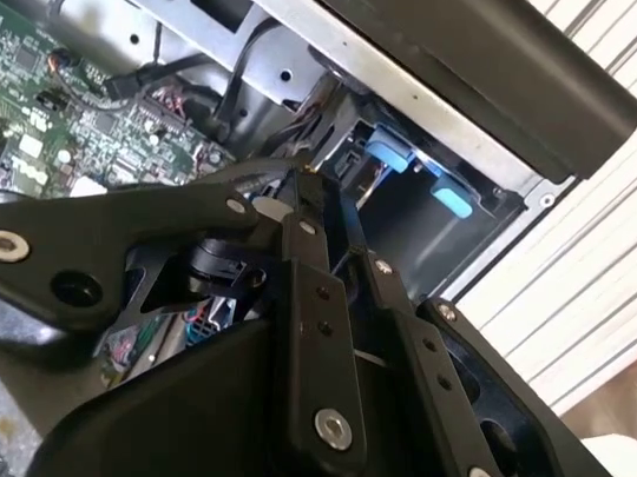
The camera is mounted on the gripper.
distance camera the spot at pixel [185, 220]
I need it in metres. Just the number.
0.095
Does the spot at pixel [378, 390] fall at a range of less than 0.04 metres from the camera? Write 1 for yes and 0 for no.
0
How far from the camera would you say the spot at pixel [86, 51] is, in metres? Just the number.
0.292
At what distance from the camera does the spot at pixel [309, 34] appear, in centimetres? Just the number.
14.1
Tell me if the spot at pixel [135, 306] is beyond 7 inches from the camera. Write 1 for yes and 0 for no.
0
